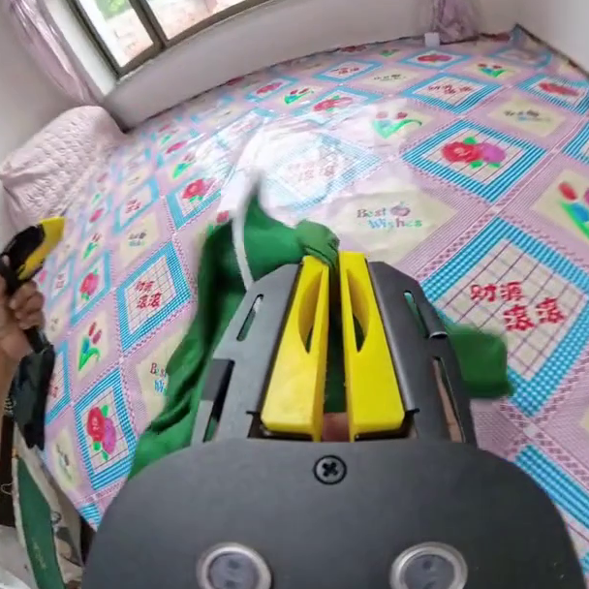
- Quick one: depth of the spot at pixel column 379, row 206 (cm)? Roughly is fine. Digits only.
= 49
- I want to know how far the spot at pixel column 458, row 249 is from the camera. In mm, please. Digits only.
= 385
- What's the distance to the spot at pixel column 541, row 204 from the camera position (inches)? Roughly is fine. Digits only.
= 13
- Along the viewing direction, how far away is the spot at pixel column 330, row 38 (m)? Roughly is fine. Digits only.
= 1.01
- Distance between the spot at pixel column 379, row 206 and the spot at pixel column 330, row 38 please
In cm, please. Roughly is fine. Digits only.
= 125
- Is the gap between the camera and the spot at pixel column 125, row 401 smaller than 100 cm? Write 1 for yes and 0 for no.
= 1
